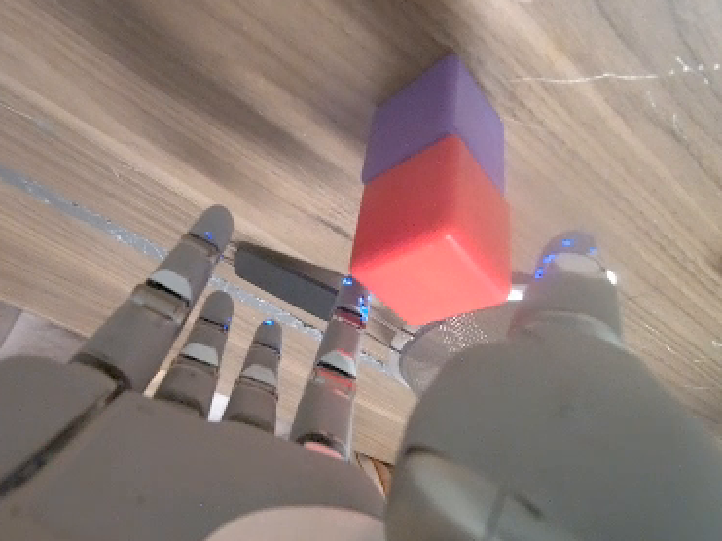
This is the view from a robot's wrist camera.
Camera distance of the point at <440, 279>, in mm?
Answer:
About 145 mm from the camera.
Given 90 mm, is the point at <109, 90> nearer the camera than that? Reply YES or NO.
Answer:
NO
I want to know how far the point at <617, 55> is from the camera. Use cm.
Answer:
Looks like 17.5 cm.
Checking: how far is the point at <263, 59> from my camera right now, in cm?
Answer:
About 19.0 cm from the camera.
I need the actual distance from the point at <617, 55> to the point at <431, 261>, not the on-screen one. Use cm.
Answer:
10.2 cm or so.
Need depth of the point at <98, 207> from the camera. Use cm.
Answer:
Approximately 28.3 cm.
